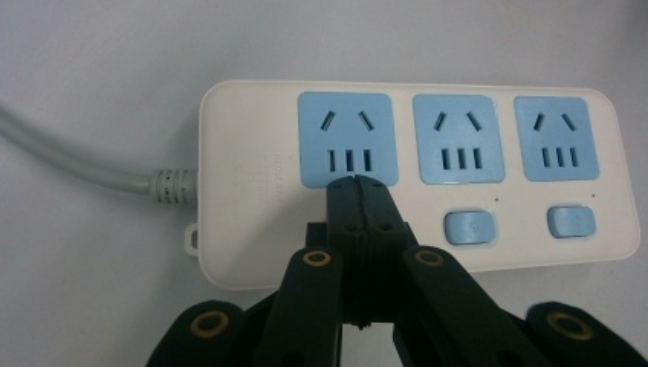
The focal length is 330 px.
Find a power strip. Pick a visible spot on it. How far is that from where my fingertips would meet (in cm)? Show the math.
Where the fingertips would meet: pixel (352, 205), depth ≈ 11.4 cm
Power strip: pixel (495, 159), depth ≈ 12.4 cm
Forward = object depth − fingertip depth = 12.4 − 11.4 = 1.0 cm
Right of the fingertips ≈ 5.5 cm
Down from the fingertips ≈ -1.6 cm
Distance = √(forward² + right² + down²) = √(1.0² + 5.5² + (-1.6)²) = 5.8 cm
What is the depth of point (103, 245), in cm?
12.7
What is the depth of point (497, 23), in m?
0.173
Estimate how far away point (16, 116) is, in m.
0.132
